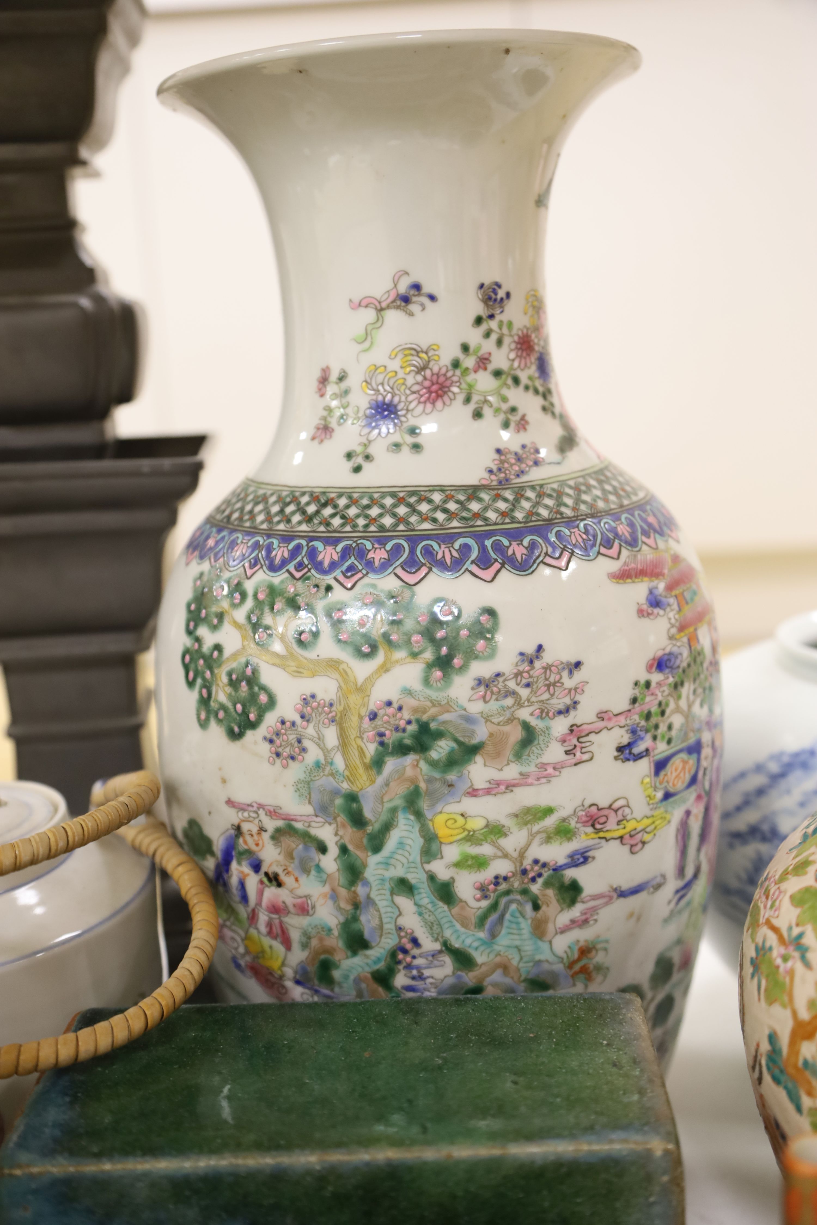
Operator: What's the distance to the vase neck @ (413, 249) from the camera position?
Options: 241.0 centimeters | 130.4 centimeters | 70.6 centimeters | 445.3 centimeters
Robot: 70.6 centimeters
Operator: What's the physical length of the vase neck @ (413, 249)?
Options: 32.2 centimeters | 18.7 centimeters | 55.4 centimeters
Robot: 18.7 centimeters
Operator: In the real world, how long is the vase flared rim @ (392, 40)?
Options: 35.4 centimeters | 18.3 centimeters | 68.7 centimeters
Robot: 18.3 centimeters
